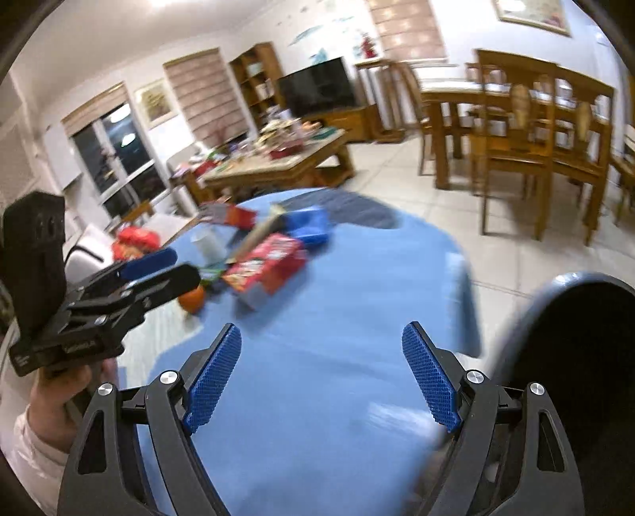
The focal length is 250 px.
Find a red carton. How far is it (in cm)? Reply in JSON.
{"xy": [268, 267], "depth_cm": 27.2}
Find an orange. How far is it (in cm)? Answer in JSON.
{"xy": [193, 300], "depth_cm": 28.8}
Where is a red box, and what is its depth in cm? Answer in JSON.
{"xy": [226, 214], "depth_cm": 34.9}
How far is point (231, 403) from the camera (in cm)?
19.2
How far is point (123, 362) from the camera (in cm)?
26.7
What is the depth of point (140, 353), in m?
0.271
